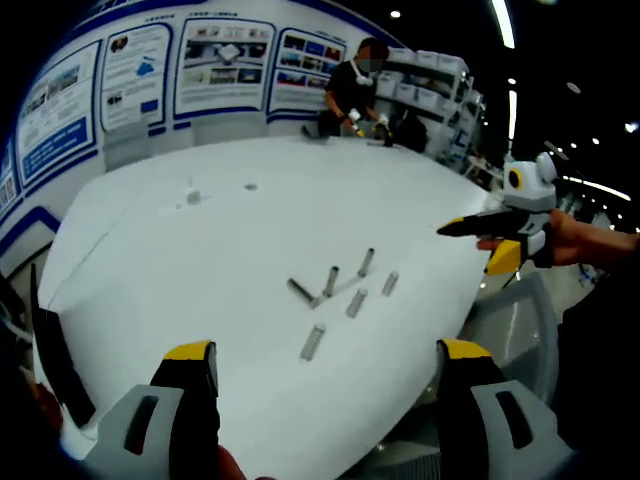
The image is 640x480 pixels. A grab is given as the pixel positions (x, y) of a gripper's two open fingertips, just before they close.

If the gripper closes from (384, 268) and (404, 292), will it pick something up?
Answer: Yes

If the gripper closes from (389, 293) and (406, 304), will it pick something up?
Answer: No

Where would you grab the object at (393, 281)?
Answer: [[377, 276], [403, 288]]

